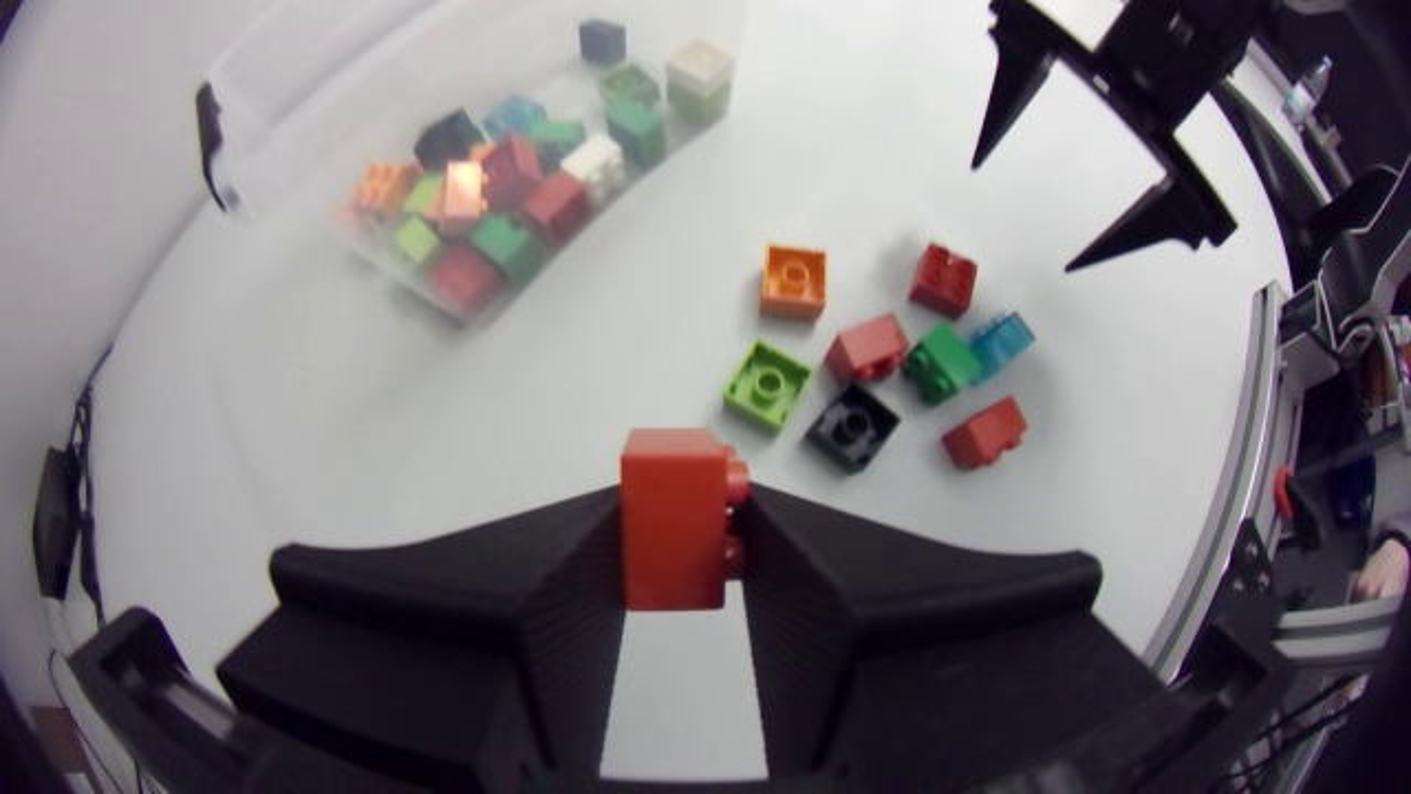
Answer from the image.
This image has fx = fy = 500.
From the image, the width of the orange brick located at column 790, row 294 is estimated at 3 centimetres.
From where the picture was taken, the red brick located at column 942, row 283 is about 24 centimetres away.
